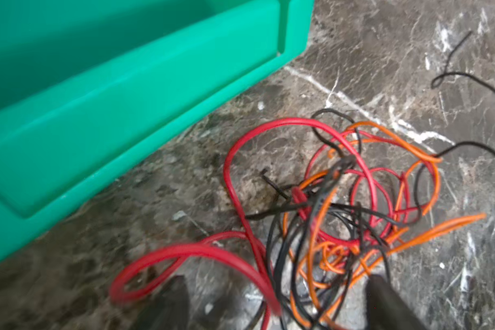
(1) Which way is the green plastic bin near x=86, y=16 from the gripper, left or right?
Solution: Left!
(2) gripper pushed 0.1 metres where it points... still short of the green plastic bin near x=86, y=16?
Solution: no
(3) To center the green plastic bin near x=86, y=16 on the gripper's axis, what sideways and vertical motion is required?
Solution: Left by 0.068 metres, then up by 0.080 metres
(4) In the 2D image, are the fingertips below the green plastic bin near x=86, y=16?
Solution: Yes
